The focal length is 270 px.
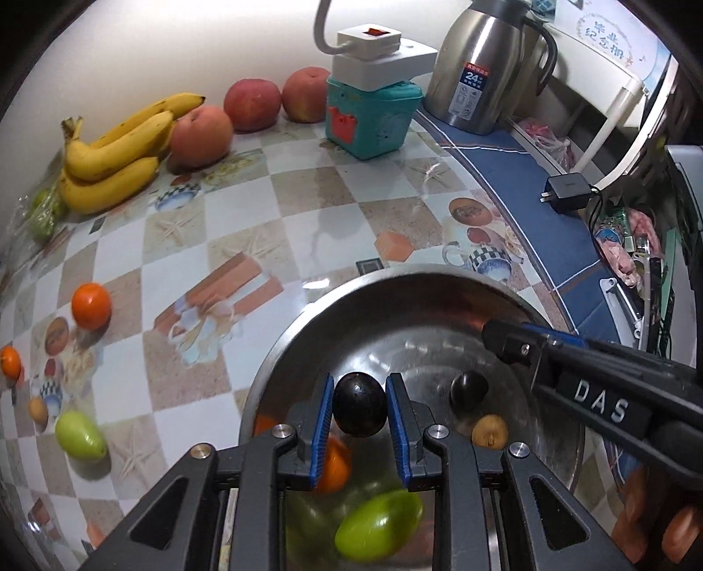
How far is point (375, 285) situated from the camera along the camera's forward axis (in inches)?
6.39

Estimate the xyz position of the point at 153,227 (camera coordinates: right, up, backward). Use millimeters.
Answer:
(-190, 76, -191)

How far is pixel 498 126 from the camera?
374mm

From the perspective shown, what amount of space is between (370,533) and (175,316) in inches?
7.45

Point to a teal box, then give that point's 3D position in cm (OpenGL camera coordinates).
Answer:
(371, 121), at (1.5, 17.7, -20.9)

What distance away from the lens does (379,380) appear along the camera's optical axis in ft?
0.557

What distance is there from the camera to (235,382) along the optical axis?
0.157 meters

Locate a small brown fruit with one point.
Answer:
(38,410)

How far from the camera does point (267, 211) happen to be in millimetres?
210

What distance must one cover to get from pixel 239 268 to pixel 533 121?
24.57 inches

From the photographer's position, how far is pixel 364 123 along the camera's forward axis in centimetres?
21.2

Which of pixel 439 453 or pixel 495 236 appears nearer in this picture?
pixel 439 453

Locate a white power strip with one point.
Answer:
(378, 62)

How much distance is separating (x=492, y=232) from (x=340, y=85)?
0.675 ft

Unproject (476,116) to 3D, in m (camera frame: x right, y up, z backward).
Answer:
(0.185, 0.297, -0.307)

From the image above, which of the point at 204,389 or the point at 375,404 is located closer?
the point at 375,404

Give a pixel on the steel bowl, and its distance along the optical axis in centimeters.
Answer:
(396, 277), 16.5 centimeters

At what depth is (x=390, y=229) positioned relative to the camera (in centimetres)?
21.7

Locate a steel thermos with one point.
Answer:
[483, 66]

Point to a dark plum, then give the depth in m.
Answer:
(359, 411), 0.104 m

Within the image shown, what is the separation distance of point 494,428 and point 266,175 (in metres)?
0.282

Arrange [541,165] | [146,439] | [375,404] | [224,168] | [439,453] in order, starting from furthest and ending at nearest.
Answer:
1. [541,165]
2. [224,168]
3. [146,439]
4. [375,404]
5. [439,453]

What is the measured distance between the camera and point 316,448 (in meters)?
0.072
